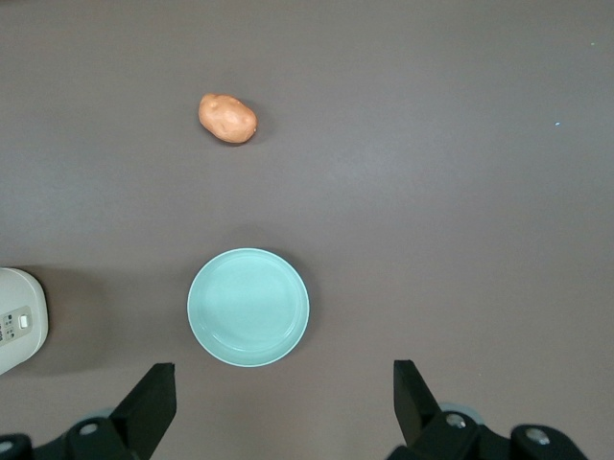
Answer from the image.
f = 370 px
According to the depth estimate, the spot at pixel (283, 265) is 604 millimetres from the camera.
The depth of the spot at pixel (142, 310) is 625 millimetres.
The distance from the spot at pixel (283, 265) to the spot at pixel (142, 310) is 254 millimetres.
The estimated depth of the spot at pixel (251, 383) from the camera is 636 millimetres.
